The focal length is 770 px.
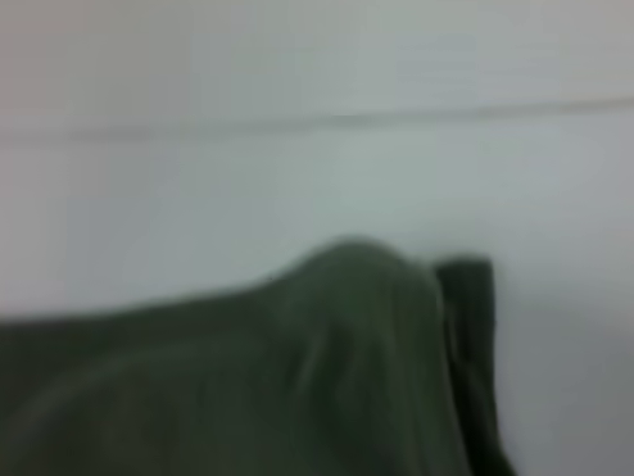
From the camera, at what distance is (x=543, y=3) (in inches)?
13.27

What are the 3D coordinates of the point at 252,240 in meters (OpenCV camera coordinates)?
(-0.027, 0.001, 0.318)

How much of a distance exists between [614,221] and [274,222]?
0.130m

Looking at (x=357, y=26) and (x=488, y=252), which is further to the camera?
(x=357, y=26)

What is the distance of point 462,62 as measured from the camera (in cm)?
33.3

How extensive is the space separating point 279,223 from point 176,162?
0.063 metres

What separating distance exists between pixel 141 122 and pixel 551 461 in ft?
0.769

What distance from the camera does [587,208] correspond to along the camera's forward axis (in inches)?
11.16

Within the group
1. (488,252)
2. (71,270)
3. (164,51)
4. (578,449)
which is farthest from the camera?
(164,51)

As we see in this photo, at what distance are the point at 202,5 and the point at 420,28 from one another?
0.115 metres

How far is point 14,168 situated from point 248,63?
0.400 ft

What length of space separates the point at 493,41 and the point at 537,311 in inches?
5.01

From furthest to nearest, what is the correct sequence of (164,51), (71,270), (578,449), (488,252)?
(164,51) → (71,270) → (488,252) → (578,449)

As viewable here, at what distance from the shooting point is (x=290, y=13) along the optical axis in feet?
1.232

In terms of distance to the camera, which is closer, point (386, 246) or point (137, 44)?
point (386, 246)

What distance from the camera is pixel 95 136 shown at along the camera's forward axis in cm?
37.1

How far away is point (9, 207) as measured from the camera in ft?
1.193

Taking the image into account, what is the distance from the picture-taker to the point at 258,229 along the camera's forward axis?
320 mm

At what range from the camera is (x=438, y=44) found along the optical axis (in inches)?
13.46

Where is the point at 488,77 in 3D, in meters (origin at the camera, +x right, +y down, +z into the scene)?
(0.071, -0.067, 0.326)

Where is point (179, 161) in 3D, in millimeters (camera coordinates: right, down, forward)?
(-62, -34, 350)

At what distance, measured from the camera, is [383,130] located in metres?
0.328

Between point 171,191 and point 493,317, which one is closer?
point 493,317
